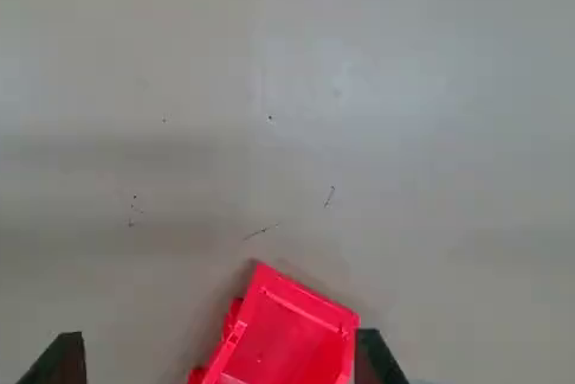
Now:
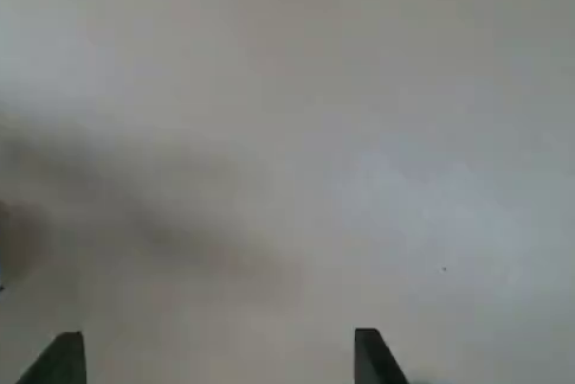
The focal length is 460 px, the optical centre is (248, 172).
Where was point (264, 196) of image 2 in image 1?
[30, 113]
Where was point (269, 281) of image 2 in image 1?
[56, 167]
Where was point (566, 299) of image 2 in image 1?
[249, 110]
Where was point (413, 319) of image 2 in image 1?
[156, 159]
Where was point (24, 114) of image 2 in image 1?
out of view
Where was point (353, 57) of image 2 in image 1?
out of view
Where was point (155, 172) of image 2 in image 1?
out of view
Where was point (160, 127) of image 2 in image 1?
out of view
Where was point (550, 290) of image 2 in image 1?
[237, 108]
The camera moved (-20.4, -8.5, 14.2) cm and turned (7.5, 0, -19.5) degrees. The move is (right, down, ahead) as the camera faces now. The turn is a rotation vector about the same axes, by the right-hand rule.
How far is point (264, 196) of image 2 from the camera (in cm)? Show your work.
Same point in image 1: (30, 113)
Lens distortion: small
Corrected for the turn = (30, 113) rotated by (-7.5, 0, 19.5) degrees = (56, 104)
Disparity in x = 56 − 264 = -208 px
Pixels from centre = 56 − 248 = -192 px
Depth = (focal length × move right − pixels from centre × move ahead) / disparity = (460 × (-20.4) − (-192) × 14.2) / (-208) = (-9384 − (-2726.4)) / (-208) = -6657.6 / (-208) = 32.0 cm
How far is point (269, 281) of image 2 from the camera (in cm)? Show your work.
Same point in image 1: (56, 167)
Lens distortion: small
Corrected for the turn = (56, 167) rotated by (-7.5, 0, 19.5) degrees = (59, 162)
Disparity in x = 59 − 269 = -210 px
Pixels from centre = 59 − 248 = -189 px
Depth = (focal length × move right − pixels from centre × move ahead) / disparity = (460 × (-20.4) − (-189) × 14.2) / (-210) = (-9384 − (-2683.8)) / (-210) = -6700.2 / (-210) = 31.9 cm
